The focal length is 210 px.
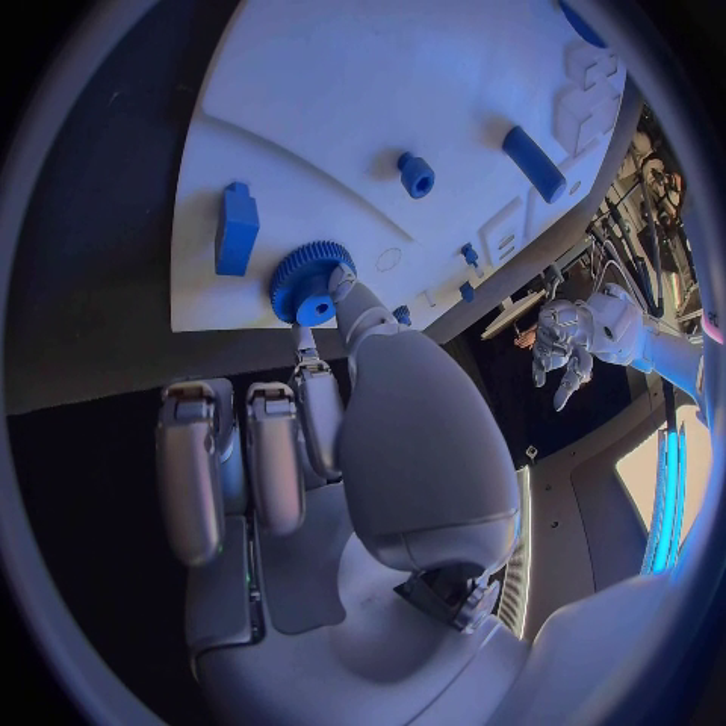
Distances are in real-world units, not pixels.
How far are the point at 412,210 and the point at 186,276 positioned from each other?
126 millimetres

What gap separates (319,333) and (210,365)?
0.377 ft

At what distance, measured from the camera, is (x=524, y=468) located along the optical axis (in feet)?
5.98

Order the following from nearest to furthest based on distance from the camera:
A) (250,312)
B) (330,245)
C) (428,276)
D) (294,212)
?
1. (294,212)
2. (330,245)
3. (250,312)
4. (428,276)

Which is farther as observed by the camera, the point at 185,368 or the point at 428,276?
the point at 428,276

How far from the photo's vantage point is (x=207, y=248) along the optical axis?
0.252ft

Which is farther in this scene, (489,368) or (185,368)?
(489,368)

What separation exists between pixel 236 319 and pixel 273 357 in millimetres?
78

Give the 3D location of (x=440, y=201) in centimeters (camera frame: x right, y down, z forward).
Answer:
(5.1, -7.9, 10.4)

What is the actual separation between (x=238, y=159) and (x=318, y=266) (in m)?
0.06

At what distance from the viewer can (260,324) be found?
0.485ft

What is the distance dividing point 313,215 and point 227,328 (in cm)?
9.4

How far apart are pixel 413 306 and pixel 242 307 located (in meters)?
0.21

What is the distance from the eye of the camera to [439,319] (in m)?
0.39

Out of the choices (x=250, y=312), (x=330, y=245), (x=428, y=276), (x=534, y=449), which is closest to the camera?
(x=330, y=245)

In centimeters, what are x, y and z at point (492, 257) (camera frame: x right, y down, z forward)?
(17.0, -10.6, 21.1)

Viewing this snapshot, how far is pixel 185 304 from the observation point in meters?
0.09

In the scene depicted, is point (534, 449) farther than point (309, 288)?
Yes

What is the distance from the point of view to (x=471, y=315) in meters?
0.52

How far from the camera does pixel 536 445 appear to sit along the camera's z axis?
1791 millimetres

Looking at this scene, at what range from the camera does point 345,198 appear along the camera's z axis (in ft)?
0.30

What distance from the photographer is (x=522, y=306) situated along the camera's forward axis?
4.092 ft

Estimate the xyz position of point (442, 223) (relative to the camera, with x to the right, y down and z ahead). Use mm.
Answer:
(60, -79, 124)
